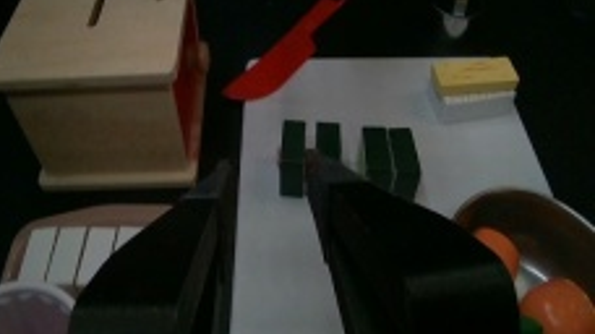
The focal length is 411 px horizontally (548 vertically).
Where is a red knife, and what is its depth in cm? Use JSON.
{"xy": [285, 42], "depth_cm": 46.6}
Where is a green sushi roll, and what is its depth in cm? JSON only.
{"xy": [329, 139], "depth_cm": 34.3}
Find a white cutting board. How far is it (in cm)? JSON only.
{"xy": [291, 277], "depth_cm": 31.9}
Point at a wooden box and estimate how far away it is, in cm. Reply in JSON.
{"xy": [105, 24], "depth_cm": 34.3}
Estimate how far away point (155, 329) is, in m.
0.07
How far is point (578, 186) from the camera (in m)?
0.35
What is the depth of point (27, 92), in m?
0.32
